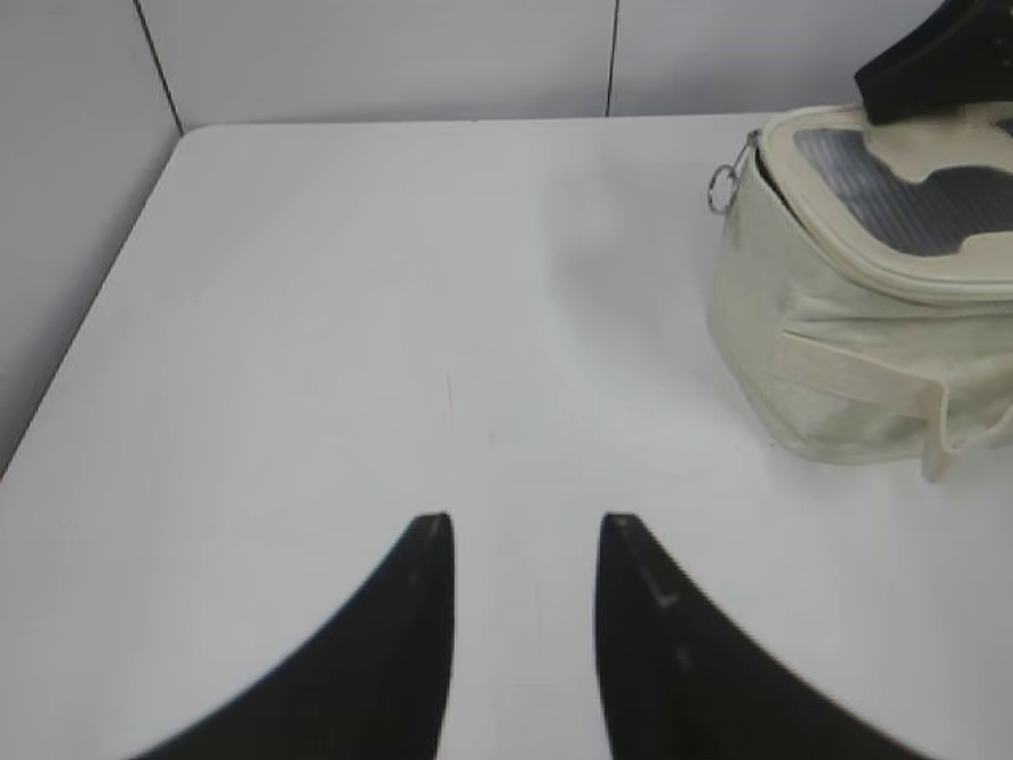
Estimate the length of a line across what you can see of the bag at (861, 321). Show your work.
Physical size ≈ 19.8 cm
Edges: (861, 111), (861, 463)
Size in pixels = 463 − 111 = 352 px
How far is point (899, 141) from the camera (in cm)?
42.2
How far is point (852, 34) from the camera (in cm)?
71.9
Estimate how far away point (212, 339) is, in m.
0.52
